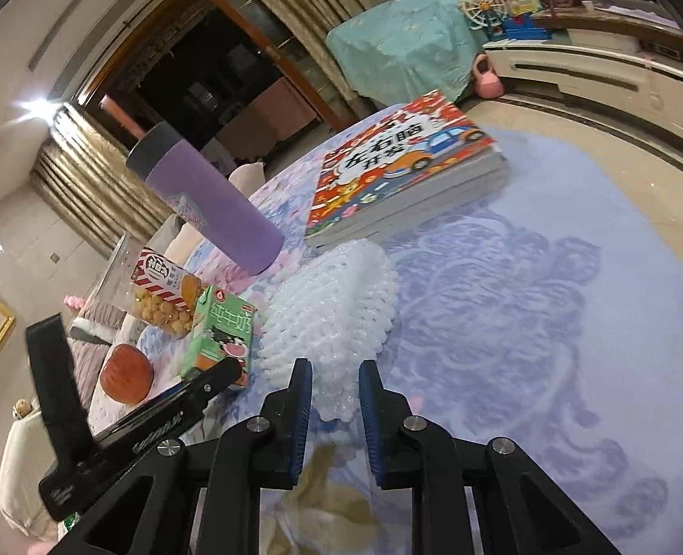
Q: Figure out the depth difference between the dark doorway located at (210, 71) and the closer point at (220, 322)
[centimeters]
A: The extra depth of the dark doorway located at (210, 71) over the point at (220, 322) is 220 cm.
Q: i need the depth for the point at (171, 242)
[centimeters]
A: Looking through the camera, the point at (171, 242) is about 211 cm away.
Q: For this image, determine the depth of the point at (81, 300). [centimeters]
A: The point at (81, 300) sits 179 cm from the camera.
